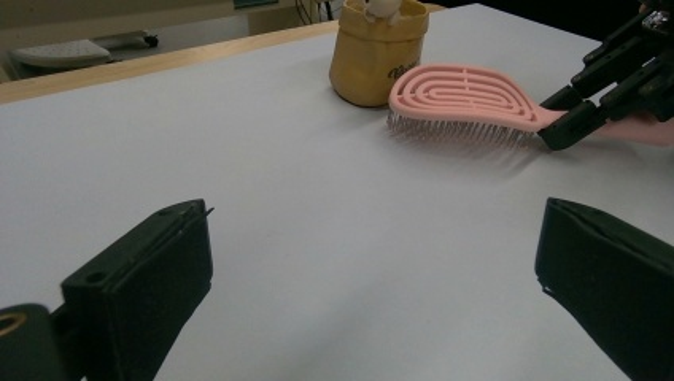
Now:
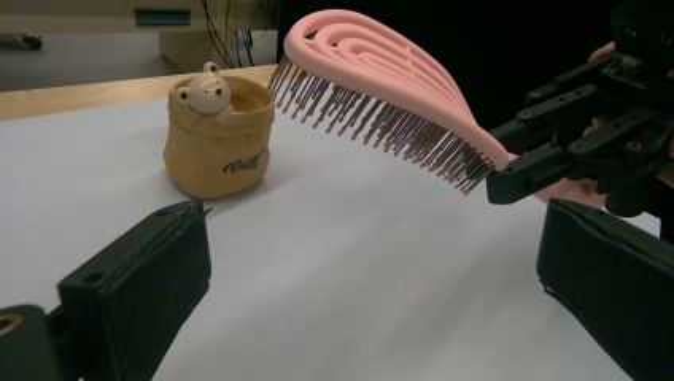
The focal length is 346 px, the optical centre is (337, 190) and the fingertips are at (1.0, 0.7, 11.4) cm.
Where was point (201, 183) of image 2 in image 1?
[368, 90]
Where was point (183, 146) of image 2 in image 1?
[354, 56]
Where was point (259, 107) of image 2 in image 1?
[420, 13]
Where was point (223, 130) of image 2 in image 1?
[392, 35]
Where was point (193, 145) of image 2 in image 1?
[364, 52]
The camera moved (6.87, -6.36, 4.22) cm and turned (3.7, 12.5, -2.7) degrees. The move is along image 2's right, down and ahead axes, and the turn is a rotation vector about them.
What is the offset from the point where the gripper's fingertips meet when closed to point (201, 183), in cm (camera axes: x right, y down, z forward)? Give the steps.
Match in image 1: (368, 90)
Lens distortion: small
With the camera's turn undone = (368, 90) rotated by (-3.7, -12.5, 2.7) degrees = (296, 113)
Parallax in x = 296 - 201 = 95 px
Pixels from centre = 296 - 337 = -41 px
Depth = (focal length * move right - pixels from centre * move ahead) / parallax = (346 * 6.87 - (-41) * 4.22) / 95 = (2377.02 - (-173.02)) / 95 = 2550.04 / 95 = 26.8 cm
Right of the camera = (x - centre x) * depth / focal length = (201 - 337) * 26.8 / 346 = -10.5 cm
Down from the camera = (y - centre y) * depth / focal length = (183 - 190) * 26.8 / 346 = -0.5 cm
Offset = (right, down, depth) - fingertips = (-10.5, -0.5, 26.8) - (1.0, 0.7, 11.4) = (-11.5, -1.2, 15.4) cm
Is that point where the fingertips would close? no
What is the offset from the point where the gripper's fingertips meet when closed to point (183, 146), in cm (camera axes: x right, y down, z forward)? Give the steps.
Match in image 1: (354, 56)
Lens distortion: small
With the camera's turn undone = (354, 56) rotated by (-3.7, -12.5, 2.7) degrees = (284, 79)
Parallax in x = 284 - 183 = 101 px
Pixels from centre = 284 - 337 = -53 px
Depth = (focal length * move right - pixels from centre * move ahead) / parallax = (346 * 6.87 - (-53) * 4.22) / 101 = (2377.02 - (-223.66)) / 101 = 2600.68 / 101 = 25.7 cm
Right of the camera = (x - centre x) * depth / focal length = (183 - 337) * 25.7 / 346 = -11.4 cm
Down from the camera = (y - centre y) * depth / focal length = (146 - 190) * 25.7 / 346 = -3.3 cm
Offset = (right, down, depth) - fingertips = (-11.4, -3.3, 25.7) - (1.0, 0.7, 11.4) = (-12.4, -4.0, 14.3) cm
Is that point where the fingertips would close? no
